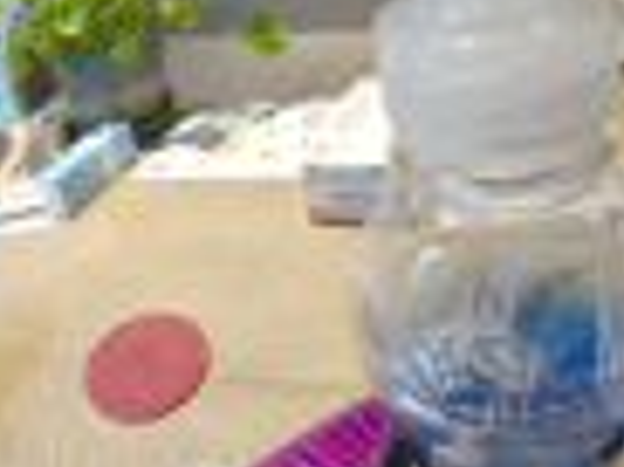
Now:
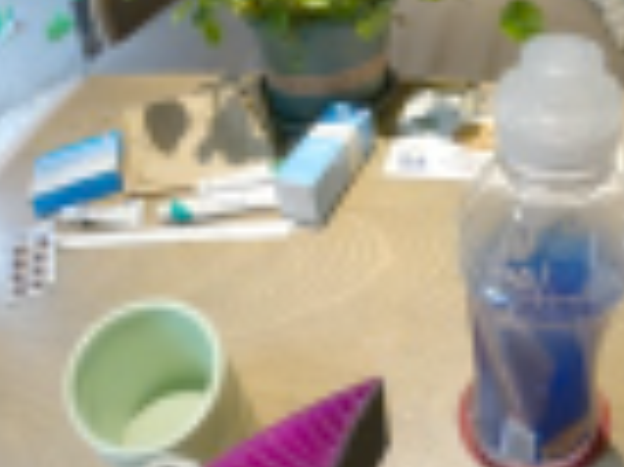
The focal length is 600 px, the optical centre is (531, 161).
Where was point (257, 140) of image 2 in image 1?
[52, 158]
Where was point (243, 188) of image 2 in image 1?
[29, 194]
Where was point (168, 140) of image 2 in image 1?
out of view
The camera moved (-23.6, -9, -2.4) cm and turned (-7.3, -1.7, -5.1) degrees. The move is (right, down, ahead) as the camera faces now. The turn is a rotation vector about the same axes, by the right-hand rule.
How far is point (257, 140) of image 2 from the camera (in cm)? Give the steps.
Match in image 1: (52, 158)
Lens distortion: too large to triangulate
Estimated depth ≈ 51.4 cm
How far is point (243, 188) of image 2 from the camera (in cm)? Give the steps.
Match in image 1: (29, 194)
Lens distortion: too large to triangulate
Estimated depth ≈ 47.4 cm
